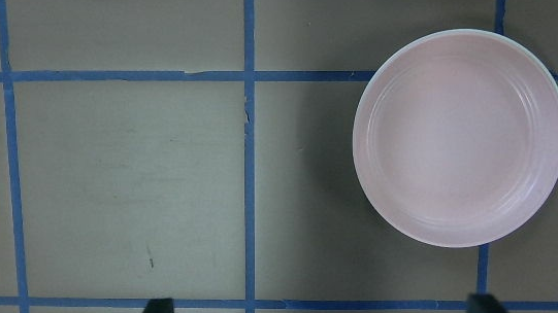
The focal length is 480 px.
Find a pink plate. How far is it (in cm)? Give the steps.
Pixel: (459, 128)
Edges: (460, 30), (460, 246)
Size in pixels = 246 - 30 = 216 px
Real size ≈ 20.8 cm
Distance from the camera = focal length * real size / size in pixels = 480 * 20.8 / 216 = 46.2 cm
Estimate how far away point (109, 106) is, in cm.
48.1
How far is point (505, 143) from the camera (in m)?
0.47
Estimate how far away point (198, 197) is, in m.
0.49
